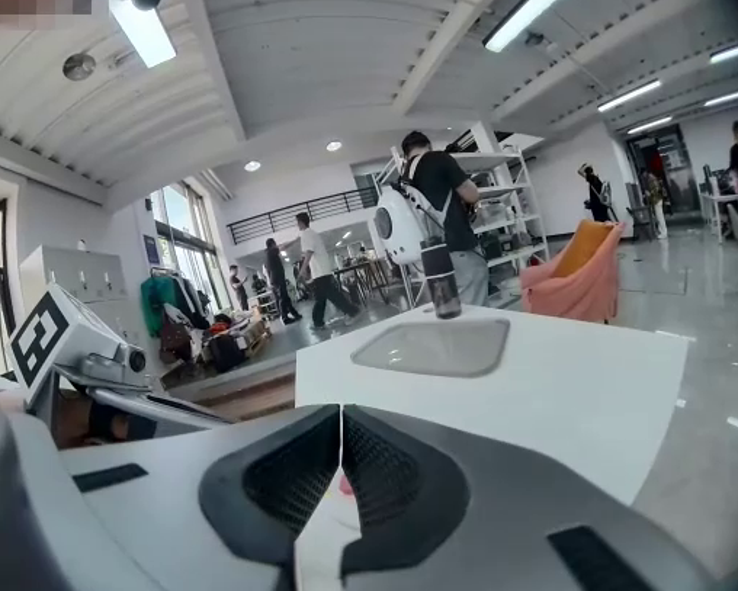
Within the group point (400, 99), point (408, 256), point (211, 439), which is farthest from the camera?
point (400, 99)

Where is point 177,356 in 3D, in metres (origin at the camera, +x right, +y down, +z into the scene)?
(-2.432, 0.791, 2.164)

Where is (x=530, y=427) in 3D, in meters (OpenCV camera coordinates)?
(0.201, 0.159, 0.215)

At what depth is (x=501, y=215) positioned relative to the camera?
2303 millimetres

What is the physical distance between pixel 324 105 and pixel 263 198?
84.30 inches

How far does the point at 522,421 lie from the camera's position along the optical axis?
0.228 metres

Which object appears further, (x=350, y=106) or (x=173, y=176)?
(x=350, y=106)

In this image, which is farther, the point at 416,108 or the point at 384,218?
the point at 416,108

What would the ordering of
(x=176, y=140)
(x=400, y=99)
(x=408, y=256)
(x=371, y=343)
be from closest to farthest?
1. (x=371, y=343)
2. (x=408, y=256)
3. (x=176, y=140)
4. (x=400, y=99)

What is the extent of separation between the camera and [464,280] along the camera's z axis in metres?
1.201

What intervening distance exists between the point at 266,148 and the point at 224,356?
242.7 cm

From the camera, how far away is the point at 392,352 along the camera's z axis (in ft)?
1.806

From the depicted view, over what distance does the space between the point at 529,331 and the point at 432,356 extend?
0.222 metres

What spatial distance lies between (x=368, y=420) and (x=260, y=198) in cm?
439.8

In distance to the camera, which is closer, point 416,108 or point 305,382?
point 305,382

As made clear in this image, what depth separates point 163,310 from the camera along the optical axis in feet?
6.941

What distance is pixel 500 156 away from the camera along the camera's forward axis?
7.663 feet

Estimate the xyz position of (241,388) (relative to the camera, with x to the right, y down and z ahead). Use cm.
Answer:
(-128.3, 95.9, 192.2)

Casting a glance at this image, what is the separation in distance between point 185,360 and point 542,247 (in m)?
4.973

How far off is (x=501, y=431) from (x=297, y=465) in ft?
0.885

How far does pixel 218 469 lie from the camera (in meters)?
0.044

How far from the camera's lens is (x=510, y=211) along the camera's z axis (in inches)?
92.85

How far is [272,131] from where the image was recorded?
1.976 meters
